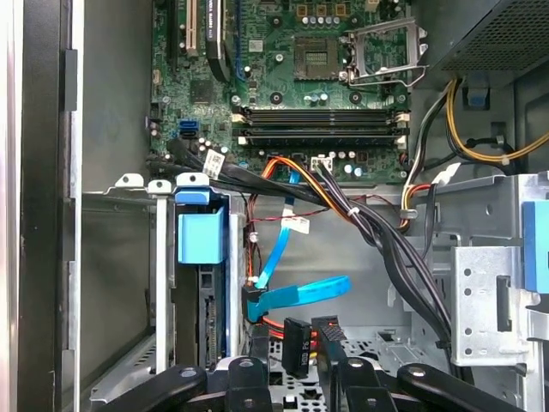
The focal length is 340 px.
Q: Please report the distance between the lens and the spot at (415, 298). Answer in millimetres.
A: Around 209 mm.
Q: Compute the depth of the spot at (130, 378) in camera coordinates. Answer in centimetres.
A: It's 20.5 cm away.
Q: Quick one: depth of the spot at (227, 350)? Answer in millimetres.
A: Approximately 191 mm.
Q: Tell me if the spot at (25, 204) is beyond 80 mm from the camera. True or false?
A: True.
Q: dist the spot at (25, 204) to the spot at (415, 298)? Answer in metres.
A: Best guess: 0.221 m.
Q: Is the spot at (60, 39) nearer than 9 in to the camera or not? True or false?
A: True.
